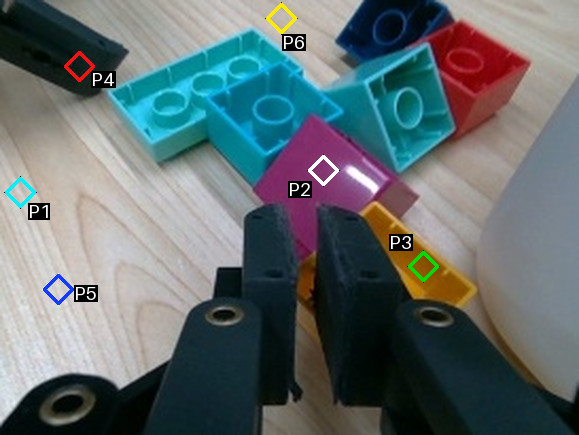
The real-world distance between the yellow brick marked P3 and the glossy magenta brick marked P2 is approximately 3 cm.
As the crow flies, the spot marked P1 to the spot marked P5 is 4 cm.
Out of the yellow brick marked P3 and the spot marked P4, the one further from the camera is the spot marked P4.
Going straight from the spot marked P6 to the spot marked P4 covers 9 cm.
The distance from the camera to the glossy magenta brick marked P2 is 11 cm.
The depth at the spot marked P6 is 21 cm.
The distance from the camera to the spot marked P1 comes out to 15 cm.
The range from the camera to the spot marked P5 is 13 cm.
